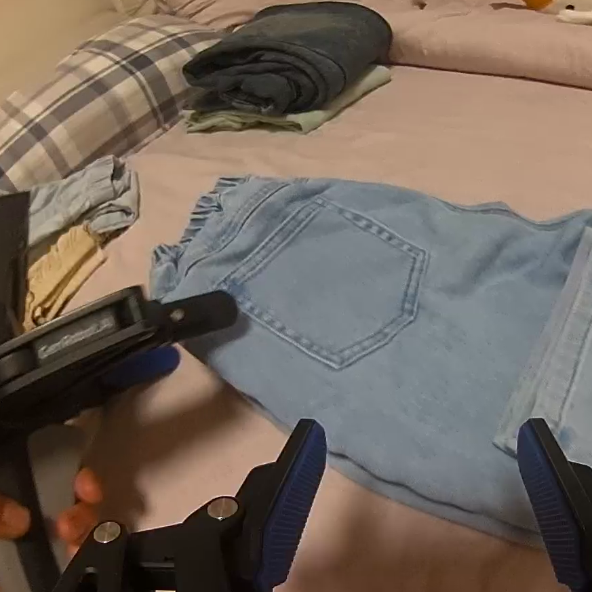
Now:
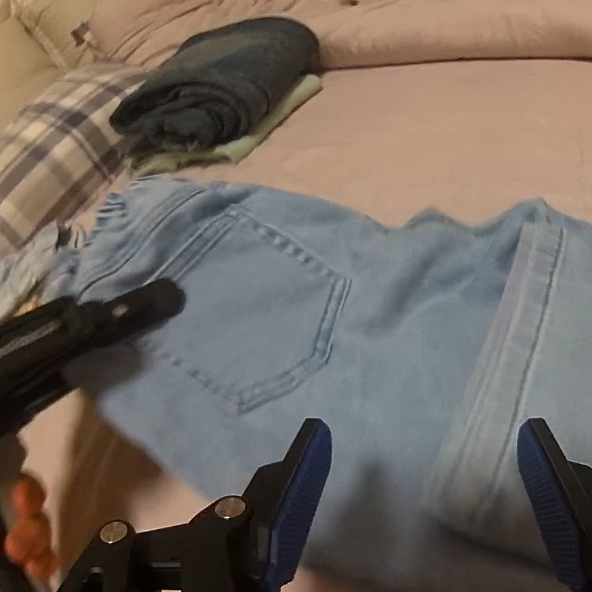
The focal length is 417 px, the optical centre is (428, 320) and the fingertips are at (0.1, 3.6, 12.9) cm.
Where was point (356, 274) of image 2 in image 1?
[434, 250]
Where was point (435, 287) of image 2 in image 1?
[505, 266]
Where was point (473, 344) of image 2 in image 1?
[538, 316]
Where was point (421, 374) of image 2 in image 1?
[495, 334]
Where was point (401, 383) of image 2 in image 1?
[479, 340]
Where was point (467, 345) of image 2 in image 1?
[532, 316]
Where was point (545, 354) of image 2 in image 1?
out of view
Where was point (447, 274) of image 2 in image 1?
[516, 258]
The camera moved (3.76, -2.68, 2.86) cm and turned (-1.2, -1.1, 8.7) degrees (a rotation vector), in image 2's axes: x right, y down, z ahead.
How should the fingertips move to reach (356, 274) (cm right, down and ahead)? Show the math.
In image 1: (434, 250)
Lens distortion: small
Without the rotation = (434, 250) rotated by (1.2, 1.1, -8.7) degrees = (431, 240)
Disparity in x = 431 - 356 = 75 px
Pixels from centre = 431 - 428 = 3 px
Depth = (focal length × move right - pixels from centre × move ahead) / disparity = (417 × 3.76 - 3 × 2.86) / 75 = (1567.92 - 8.58) / 75 = 1559.34 / 75 = 20.8 cm
Right of the camera = (x - centre x) × depth / focal length = (356 - 428) × 20.8 / 417 = -3.6 cm
Down from the camera = (y - centre y) × depth / focal length = (274 - 320) × 20.8 / 417 = -2.3 cm
Offset = (right, down, depth) - fingertips = (-3.6, -2.3, 20.8) - (0.1, 3.6, 12.9) = (-3.7, -5.9, 7.9) cm
Would the fingertips close on that exact spot? no
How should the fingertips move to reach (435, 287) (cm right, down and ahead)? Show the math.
In image 1: (505, 266)
Lens distortion: small
Without the rotation = (505, 266) rotated by (1.2, 1.1, -8.7) degrees = (504, 245)
Disparity in x = 504 - 435 = 69 px
Pixels from centre = 504 - 428 = 76 px
Depth = (focal length × move right - pixels from centre × move ahead) / disparity = (417 × 3.76 - 76 × 2.86) / 69 = (1567.92 - 217.36) / 69 = 1350.56 / 69 = 19.6 cm
Right of the camera = (x - centre x) × depth / focal length = (435 - 428) × 19.6 / 417 = 0.3 cm
Down from the camera = (y - centre y) × depth / focal length = (287 - 320) × 19.6 / 417 = -1.6 cm
Offset = (right, down, depth) - fingertips = (0.3, -1.6, 19.6) - (0.1, 3.6, 12.9) = (0.2, -5.2, 6.7) cm
Would the fingertips close on that exact spot? no
